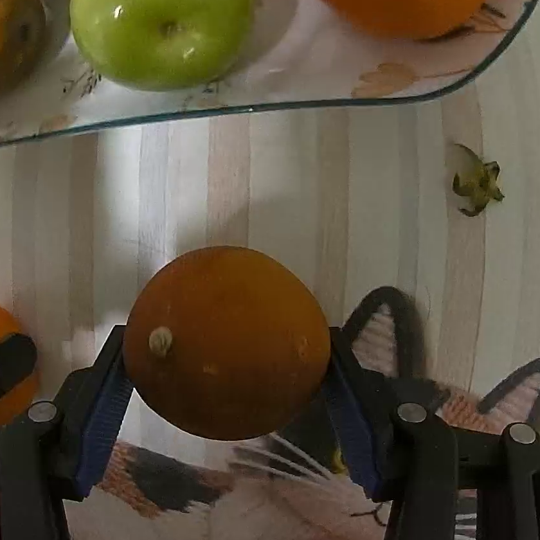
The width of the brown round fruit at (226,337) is 0.049 meters.
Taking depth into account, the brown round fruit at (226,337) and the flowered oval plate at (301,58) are 0.090 meters apart.
